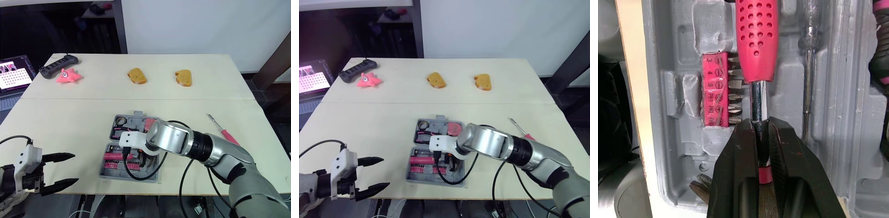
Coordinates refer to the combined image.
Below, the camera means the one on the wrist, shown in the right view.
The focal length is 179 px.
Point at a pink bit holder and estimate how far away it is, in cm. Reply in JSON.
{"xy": [715, 90], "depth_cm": 10.6}
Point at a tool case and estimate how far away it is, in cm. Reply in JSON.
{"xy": [852, 136], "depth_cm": 9.8}
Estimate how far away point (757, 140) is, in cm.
9.6
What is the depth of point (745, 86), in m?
0.11
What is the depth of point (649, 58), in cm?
10.9
